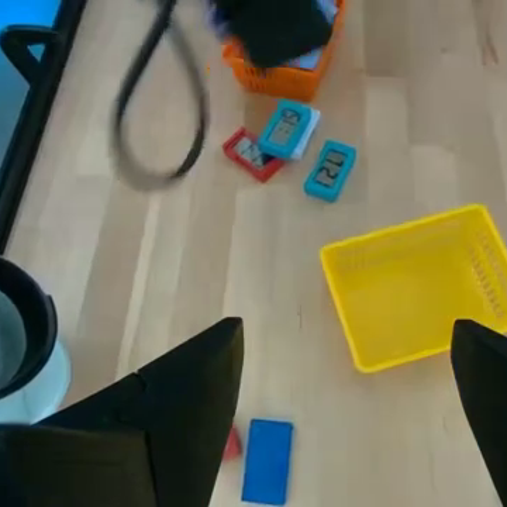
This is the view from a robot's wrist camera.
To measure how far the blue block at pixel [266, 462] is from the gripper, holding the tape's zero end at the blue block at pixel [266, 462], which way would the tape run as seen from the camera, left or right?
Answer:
Right
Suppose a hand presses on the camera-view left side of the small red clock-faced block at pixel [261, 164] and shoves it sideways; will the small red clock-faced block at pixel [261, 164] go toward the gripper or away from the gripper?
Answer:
Toward the gripper
